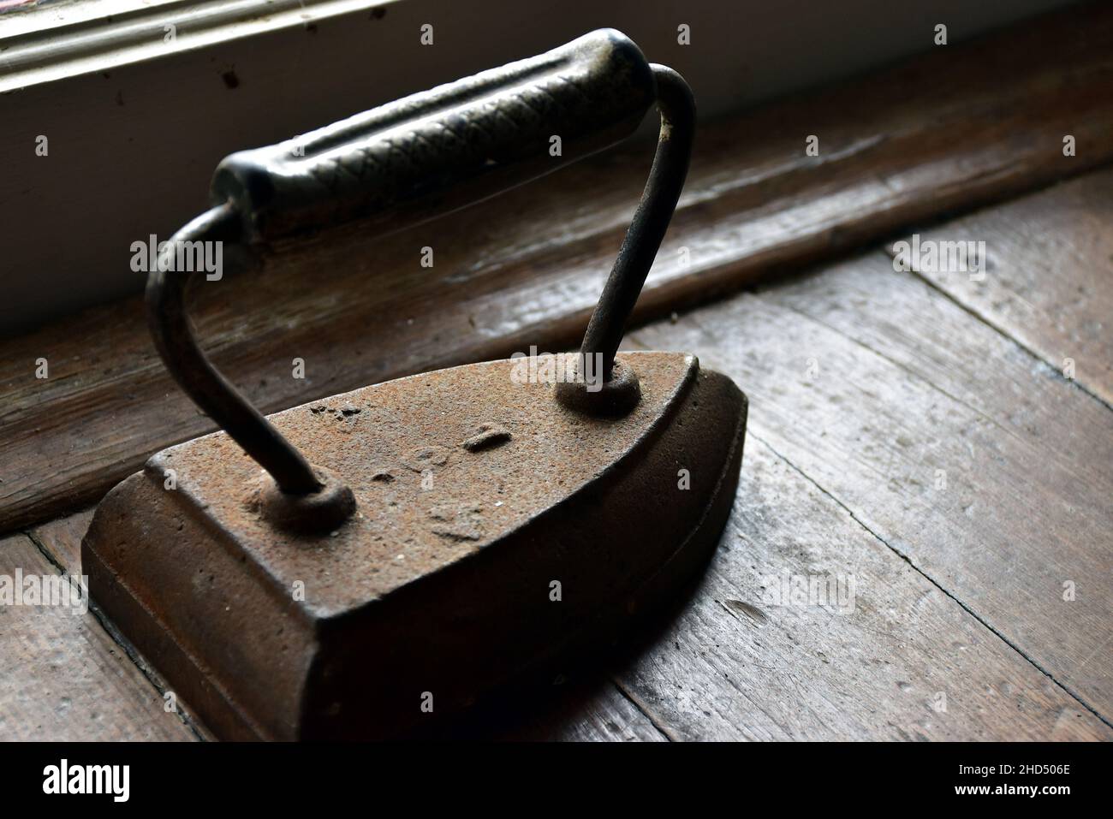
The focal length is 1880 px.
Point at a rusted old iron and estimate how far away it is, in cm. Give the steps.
Pixel: (421, 464)
Opposite edges: (232, 737), (666, 69)
Size in the image = √((666 − 232)² + (737 − 69)²) = 797 px
Real size ≈ 17.6 cm
Depth = focal length × real size ÷ size in the image = 1880 × 17.6 ÷ 797 = 41.5 cm
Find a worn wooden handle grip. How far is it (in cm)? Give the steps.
Pixel: (443, 143)
Opposite edges: (216, 203), (653, 79)
Size in the image = √((653 − 216)² + (203 − 79)²) = 454 px
Real size ≈ 9.4 cm
Depth = focal length × real size ÷ size in the image = 1880 × 9.4 ÷ 454 = 38.9 cm
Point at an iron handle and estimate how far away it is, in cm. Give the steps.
Pixel: (422, 195)
Opposite edges: (168, 369), (685, 84)
Size in the image = √((685 − 168)² + (369 − 84)²) = 590 px
Real size ≈ 12.4 cm
Depth = focal length × real size ÷ size in the image = 1880 × 12.4 ÷ 590 = 39.5 cm
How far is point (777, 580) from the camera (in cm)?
46.0
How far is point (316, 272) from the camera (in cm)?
54.3
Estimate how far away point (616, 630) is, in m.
0.438
